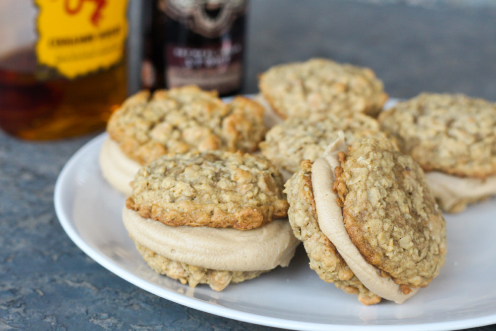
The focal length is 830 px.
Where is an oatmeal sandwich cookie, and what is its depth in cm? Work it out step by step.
Location: (210, 218)
Endpoints: (125, 207), (290, 228)
Apparent size = sqrt((290 - 125)^2 + (228 - 207)^2) = 166 px
Actual size ≈ 6.5 cm
Distance = focal length * actual size / apparent size = 830 * 6.5 / 166 = 32.5 cm
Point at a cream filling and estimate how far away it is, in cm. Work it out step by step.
Location: (216, 244)
Endpoints: (128, 232), (293, 251)
Apparent size = sqrt((293 - 128)^2 + (251 - 232)^2) = 166 px
Actual size ≈ 6.4 cm
Distance = focal length * actual size / apparent size = 830 * 6.4 / 166 = 32.0 cm
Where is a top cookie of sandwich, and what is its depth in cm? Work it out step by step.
Location: (209, 191)
Endpoints: (133, 188), (285, 197)
Apparent size = sqrt((285 - 133)^2 + (197 - 188)^2) = 152 px
Actual size ≈ 6.0 cm
Distance = focal length * actual size / apparent size = 830 * 6.0 / 152 = 32.8 cm
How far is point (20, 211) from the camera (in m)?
0.41
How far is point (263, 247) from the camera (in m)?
0.32
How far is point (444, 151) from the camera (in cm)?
37.8
